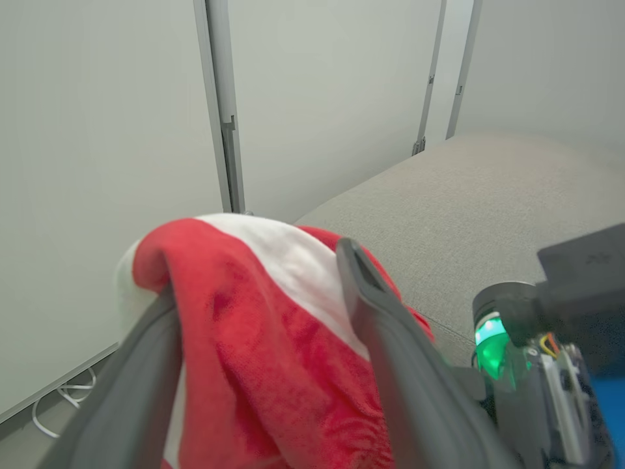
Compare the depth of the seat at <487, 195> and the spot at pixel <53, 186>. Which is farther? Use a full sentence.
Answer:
Measured from the camera, the farther of the seat at <487, 195> and the spot at pixel <53, 186> is the seat at <487, 195>.
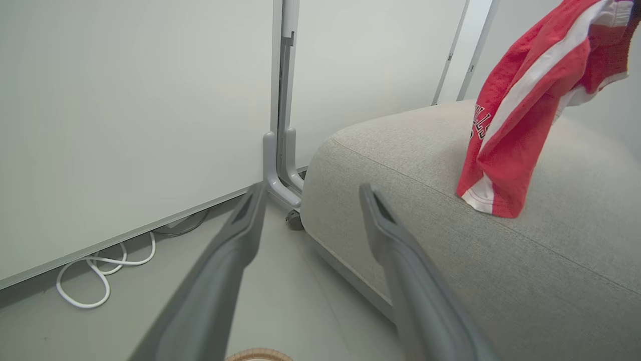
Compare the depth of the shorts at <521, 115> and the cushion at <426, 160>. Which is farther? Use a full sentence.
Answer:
Measured from the camera, the farther of the shorts at <521, 115> and the cushion at <426, 160> is the cushion.
